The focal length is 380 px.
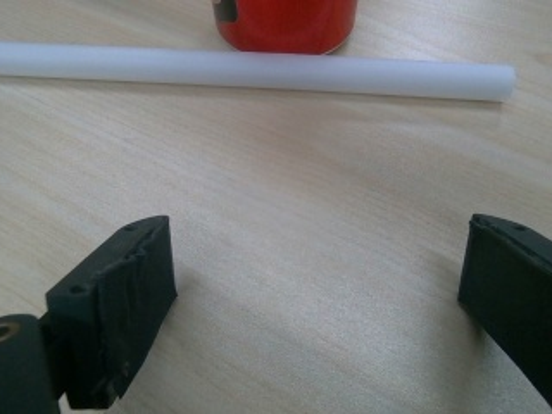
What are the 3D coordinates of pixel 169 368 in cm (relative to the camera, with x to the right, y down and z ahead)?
(-2.7, 4.1, 9.6)

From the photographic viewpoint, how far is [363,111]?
13.5cm

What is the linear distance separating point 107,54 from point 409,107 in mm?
114

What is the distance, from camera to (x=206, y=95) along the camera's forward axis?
0.461 feet

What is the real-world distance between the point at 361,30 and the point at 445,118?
55 millimetres

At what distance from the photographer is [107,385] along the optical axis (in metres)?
0.064

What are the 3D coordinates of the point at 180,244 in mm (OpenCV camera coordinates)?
(-28, 11, 112)

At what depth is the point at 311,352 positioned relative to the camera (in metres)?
0.097

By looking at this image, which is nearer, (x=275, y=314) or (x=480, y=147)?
(x=275, y=314)

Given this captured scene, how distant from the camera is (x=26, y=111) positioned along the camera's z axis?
13.9 cm

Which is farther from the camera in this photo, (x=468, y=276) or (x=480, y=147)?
(x=480, y=147)

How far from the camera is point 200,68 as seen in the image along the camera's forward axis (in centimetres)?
14.0

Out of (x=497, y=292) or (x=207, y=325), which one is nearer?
(x=497, y=292)

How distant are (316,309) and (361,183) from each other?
43 mm

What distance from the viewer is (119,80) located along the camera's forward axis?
14.5cm

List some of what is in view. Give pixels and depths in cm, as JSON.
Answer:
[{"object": "red can", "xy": [285, 21], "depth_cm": 12.9}, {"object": "white tube", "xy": [211, 69], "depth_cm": 14.0}]

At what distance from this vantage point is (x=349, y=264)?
0.355 feet

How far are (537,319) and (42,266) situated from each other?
4.86 inches
